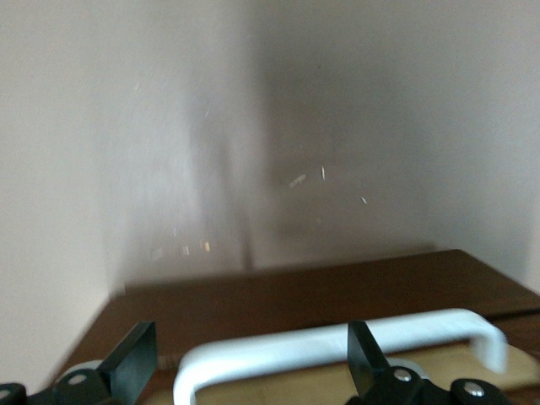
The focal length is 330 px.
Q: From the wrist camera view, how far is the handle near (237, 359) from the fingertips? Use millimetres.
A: I estimate 15 mm.
